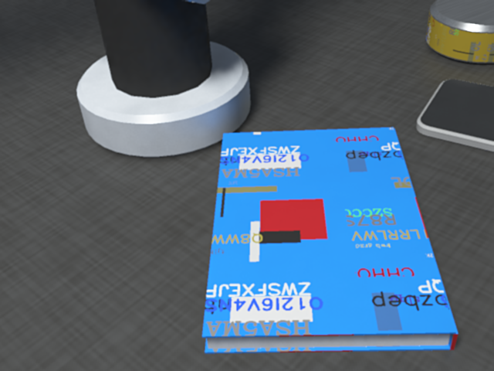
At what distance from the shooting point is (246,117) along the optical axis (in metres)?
0.453

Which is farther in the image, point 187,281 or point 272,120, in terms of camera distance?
point 272,120

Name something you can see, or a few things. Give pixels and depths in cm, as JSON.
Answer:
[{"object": "book", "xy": [321, 248], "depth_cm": 31.9}]

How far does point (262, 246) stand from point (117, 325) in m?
0.087

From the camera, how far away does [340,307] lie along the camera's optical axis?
11.30 inches

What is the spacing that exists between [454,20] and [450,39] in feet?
0.049

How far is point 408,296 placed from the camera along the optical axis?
29.0 centimetres

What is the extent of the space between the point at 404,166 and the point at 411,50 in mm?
193

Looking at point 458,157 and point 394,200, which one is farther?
point 458,157

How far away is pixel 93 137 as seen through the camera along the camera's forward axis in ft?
1.421

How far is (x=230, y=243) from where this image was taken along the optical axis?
327 millimetres

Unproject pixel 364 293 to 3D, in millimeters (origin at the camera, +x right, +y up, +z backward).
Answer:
(58, -53, -293)

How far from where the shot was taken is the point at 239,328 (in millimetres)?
280

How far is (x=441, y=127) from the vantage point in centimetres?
41.1

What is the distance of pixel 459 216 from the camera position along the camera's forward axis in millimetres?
352

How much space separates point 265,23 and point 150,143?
0.241 metres

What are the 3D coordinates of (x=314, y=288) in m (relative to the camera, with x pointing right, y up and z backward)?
(0.034, -0.052, -0.297)

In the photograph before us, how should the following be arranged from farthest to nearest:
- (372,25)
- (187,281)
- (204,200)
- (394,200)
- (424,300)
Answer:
(372,25) > (204,200) > (394,200) > (187,281) > (424,300)
